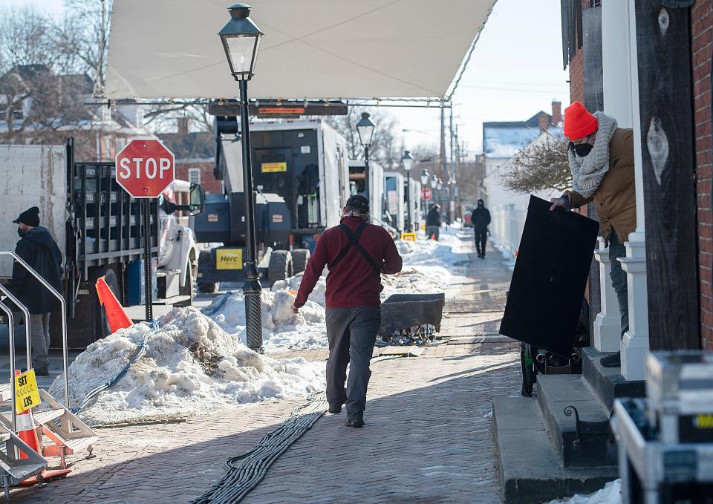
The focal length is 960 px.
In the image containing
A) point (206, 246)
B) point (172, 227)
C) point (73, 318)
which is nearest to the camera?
point (73, 318)

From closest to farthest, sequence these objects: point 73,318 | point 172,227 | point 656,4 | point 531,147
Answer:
point 656,4 → point 73,318 → point 172,227 → point 531,147

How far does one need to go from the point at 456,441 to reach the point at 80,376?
4.43 metres

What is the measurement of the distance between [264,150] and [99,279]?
10907mm

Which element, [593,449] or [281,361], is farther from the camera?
[281,361]

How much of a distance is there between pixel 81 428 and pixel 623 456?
570 cm

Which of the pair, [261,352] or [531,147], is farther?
[531,147]

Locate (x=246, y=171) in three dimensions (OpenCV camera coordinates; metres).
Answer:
(-1.37, -1.01, 11.92)

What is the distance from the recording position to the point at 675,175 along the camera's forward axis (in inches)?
198

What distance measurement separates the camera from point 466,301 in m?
18.6

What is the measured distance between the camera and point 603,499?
4621 millimetres

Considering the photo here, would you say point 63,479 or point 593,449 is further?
point 63,479

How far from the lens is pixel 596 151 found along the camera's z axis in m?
6.26

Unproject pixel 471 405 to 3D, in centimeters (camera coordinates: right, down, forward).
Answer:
(100, 133, 828)

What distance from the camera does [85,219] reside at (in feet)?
43.1

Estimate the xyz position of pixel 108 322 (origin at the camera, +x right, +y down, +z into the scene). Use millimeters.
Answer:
(-3211, 915, 12430)

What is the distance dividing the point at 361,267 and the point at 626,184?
2.46 meters

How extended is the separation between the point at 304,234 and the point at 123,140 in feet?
150

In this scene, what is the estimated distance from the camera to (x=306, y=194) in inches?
896

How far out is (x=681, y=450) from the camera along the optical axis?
87.7 inches

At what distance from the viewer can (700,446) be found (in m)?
2.23

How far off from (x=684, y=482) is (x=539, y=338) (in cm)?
467

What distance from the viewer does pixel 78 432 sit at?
7398 mm
